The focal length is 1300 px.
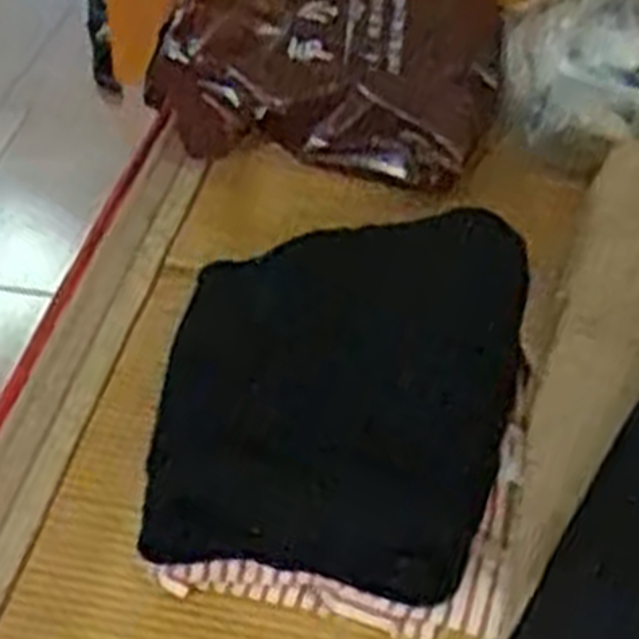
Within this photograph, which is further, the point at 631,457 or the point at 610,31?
the point at 610,31

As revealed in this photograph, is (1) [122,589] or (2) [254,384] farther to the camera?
(2) [254,384]

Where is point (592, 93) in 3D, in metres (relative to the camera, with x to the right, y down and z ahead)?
(0.226, -0.187, 1.068)

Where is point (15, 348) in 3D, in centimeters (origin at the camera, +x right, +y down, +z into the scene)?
(-40.2, 3.8, 171.1)

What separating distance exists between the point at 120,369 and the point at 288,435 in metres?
0.136

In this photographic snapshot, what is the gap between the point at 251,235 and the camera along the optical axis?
3.888ft

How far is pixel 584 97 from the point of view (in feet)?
3.489

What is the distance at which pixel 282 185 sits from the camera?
3.666ft

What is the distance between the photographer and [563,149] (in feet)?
3.521

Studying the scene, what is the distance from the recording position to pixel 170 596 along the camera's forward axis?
80.0 centimetres

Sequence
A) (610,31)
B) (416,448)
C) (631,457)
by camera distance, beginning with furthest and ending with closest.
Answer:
(610,31), (416,448), (631,457)

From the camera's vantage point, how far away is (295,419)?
906 mm

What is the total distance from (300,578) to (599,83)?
51.3 cm

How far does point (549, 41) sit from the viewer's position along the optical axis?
106.9 cm

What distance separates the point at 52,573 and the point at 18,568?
0.076ft

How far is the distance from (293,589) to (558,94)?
50.7cm

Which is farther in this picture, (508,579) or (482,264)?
(482,264)

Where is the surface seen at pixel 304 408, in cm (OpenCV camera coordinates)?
(-1.0, 6.2, 91.5)

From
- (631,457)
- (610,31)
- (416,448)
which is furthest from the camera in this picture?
(610,31)

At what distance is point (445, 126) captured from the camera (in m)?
1.049

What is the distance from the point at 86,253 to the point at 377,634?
390 mm

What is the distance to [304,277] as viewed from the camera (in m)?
0.986

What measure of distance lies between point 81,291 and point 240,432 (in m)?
0.205
